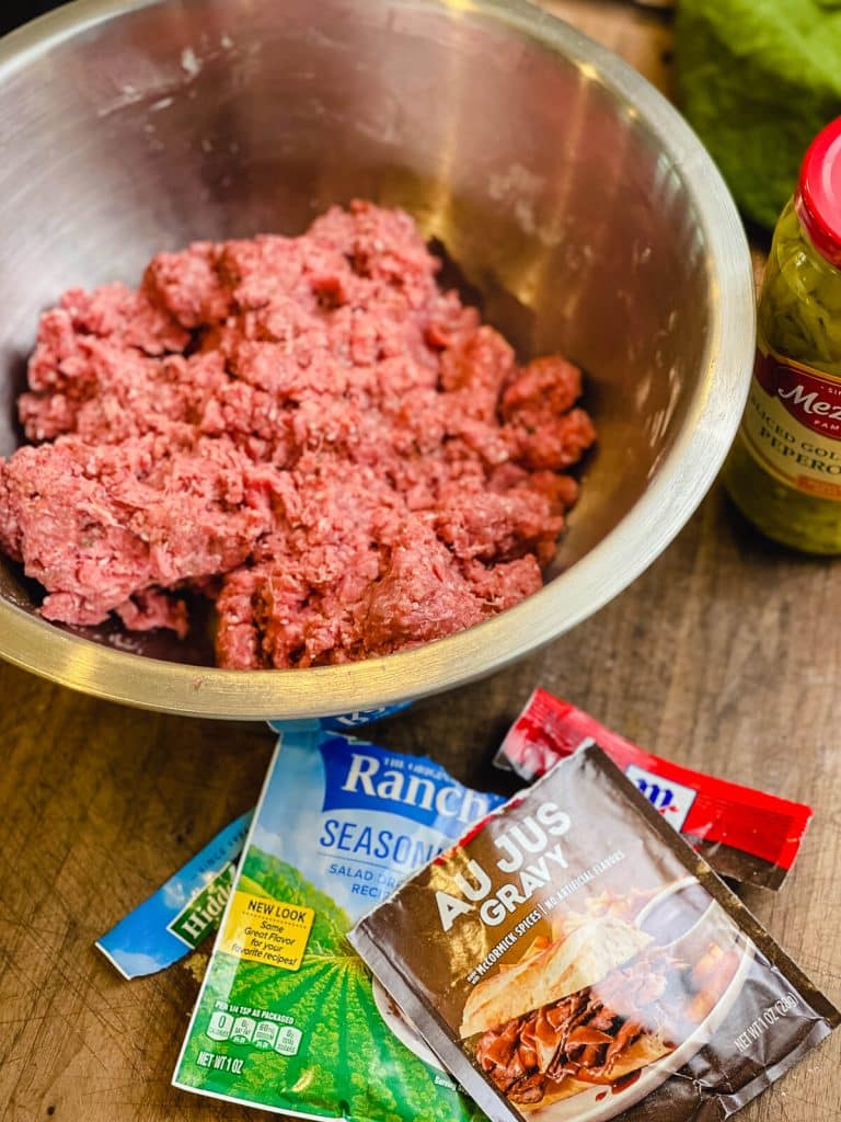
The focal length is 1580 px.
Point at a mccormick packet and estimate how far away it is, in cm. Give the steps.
Position in the image: (672, 790)
Opposite edges: (518, 718), (796, 855)
Span in the image = √((796 - 518)² + (855 - 718)²) = 310 px
Physical span ≈ 9.5 cm
Depth = focal length × physical span / span in the image = 1580 × 9.5 / 310 = 48.4 cm
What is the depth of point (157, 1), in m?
0.514
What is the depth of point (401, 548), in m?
0.466
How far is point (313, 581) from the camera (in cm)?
47.1
